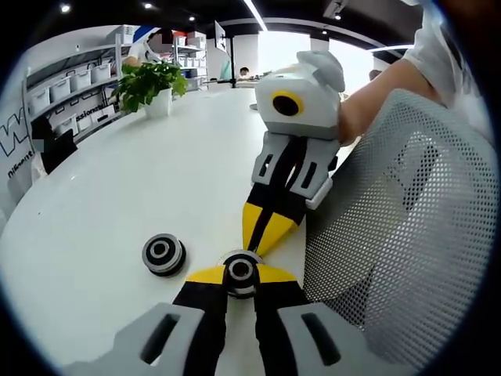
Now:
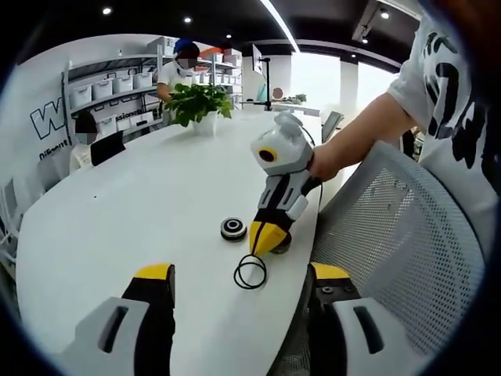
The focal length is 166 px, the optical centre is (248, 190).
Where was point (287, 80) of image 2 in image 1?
[254, 59]
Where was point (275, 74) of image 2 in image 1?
[241, 54]
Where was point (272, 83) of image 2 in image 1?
[238, 62]
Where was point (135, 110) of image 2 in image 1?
[96, 106]
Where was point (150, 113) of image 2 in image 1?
[111, 106]
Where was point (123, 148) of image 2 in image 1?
[75, 148]
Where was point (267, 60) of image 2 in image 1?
[231, 37]
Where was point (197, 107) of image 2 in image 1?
[145, 87]
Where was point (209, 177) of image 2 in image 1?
[148, 168]
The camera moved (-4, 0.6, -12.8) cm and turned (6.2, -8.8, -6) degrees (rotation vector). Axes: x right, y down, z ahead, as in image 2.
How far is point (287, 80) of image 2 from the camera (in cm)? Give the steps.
Match in image 1: (254, 59)
Lens distortion: too large to triangulate
Depth ~ 417.1 cm
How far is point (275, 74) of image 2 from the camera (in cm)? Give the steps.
Match in image 1: (241, 54)
Lens distortion: too large to triangulate
Depth ~ 423.8 cm
